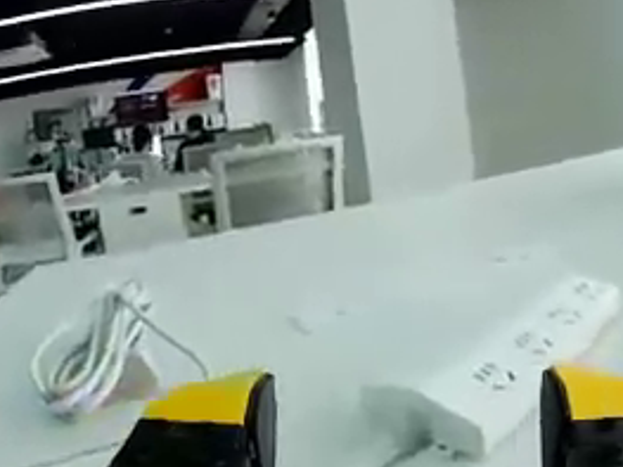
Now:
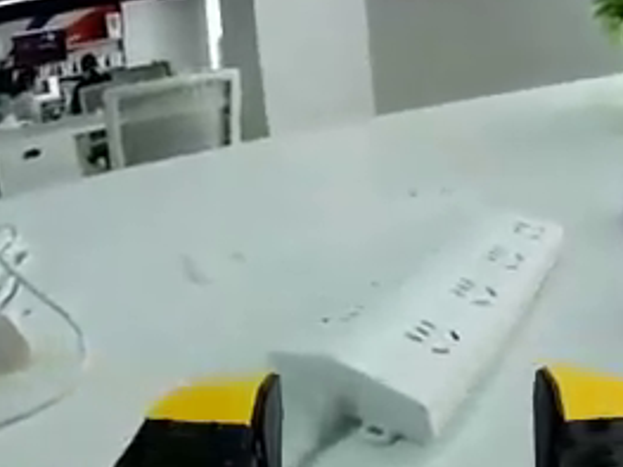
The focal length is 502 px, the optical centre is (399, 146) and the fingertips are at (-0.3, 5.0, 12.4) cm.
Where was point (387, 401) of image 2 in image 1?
[452, 424]
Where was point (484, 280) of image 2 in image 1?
[543, 333]
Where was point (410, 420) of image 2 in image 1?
[468, 440]
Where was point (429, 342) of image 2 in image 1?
[491, 380]
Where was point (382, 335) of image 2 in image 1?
[453, 373]
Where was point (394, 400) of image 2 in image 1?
[457, 423]
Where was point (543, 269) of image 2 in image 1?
[597, 324]
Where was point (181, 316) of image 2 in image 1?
[290, 359]
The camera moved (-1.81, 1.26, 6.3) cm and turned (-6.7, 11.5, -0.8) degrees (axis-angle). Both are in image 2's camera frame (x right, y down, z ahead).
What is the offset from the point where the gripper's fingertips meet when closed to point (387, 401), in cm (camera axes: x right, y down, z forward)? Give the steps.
Same point in image 1: (452, 424)
Lens distortion: too large to triangulate
Depth ≈ 18.5 cm
Right of the camera ≈ -0.5 cm
Down from the camera ≈ 10.4 cm
Offset = (right, down, depth) - fingertips = (-0.5, 10.4, 18.5) - (-0.3, 5.0, 12.4) = (-0.2, 5.4, 6.1) cm
Between the fingers? no
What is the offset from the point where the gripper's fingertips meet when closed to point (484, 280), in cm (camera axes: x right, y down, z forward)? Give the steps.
Same point in image 1: (543, 333)
Lens distortion: too large to triangulate
Depth ≈ 26.5 cm
Right of the camera ≈ 4.6 cm
Down from the camera ≈ 7.4 cm
Offset = (right, down, depth) - fingertips = (4.6, 7.4, 26.5) - (-0.3, 5.0, 12.4) = (4.9, 2.4, 14.1) cm
Between the fingers? no
